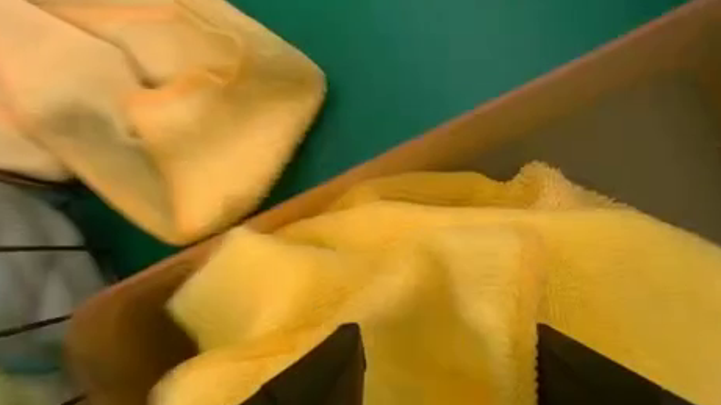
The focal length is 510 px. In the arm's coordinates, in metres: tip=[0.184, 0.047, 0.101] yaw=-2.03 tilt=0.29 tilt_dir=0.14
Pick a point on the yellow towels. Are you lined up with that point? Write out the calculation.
Yellow towels: pixel (524, 297)
Spot straight below the gripper: (446, 348)
Gap right in the image ~ 0.017 m
Gap up in the image ~ 0.012 m
Image right, in the arm's axes = (cos(yaw), sin(yaw)) = (cos(-2.03), sin(-2.03)) = (-0.443, -0.896)
Image up, in the arm's axes = (-sin(yaw), cos(yaw)) = (0.896, -0.443)
Move = gap right * image right + gap up * image up = 0.017 * (-0.443, -0.896) + 0.012 * (0.896, -0.443) = (0.003, -0.021) m
Goal = tip + move = (0.184, 0.047) + (0.003, -0.021) = (0.187, 0.026) m
Length of the move = sqrt(0.003**2 + (-0.021)**2) = 0.021 m
Lined up (within 0.02 m)? 0.021 >= 0.02, so no
